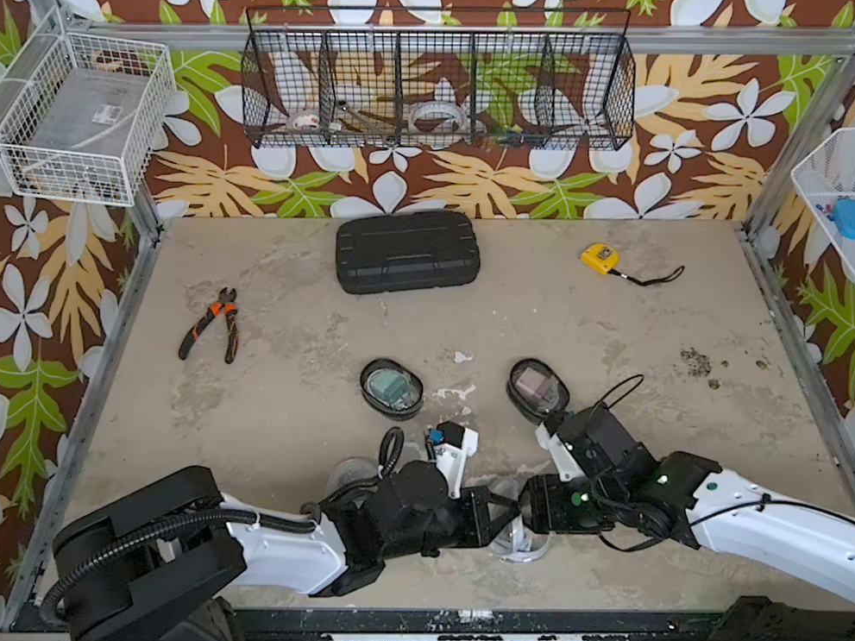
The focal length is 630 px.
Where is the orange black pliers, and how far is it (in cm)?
(227, 304), 109.4 cm
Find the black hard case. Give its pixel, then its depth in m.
(411, 249), 1.120 m
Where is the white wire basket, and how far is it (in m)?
(81, 116), 0.873 m
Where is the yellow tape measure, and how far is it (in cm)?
(603, 258), 115.9 cm
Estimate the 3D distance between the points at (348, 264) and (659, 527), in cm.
66.3
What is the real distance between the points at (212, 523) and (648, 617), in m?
0.611
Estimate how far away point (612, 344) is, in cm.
106.8
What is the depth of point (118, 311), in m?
1.160
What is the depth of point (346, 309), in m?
1.112
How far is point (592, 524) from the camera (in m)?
0.732
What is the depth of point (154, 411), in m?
0.983
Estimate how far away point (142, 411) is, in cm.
97.9
